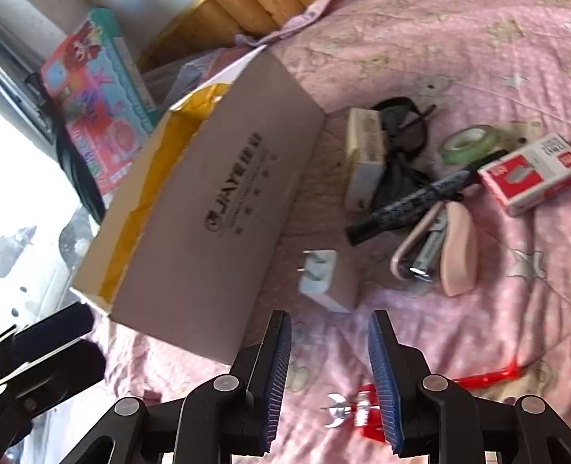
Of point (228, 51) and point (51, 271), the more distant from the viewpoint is point (51, 271).
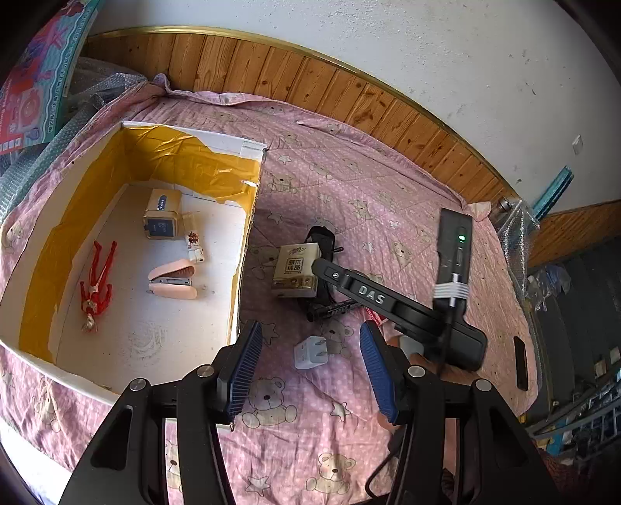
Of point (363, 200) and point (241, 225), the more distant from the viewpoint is point (363, 200).
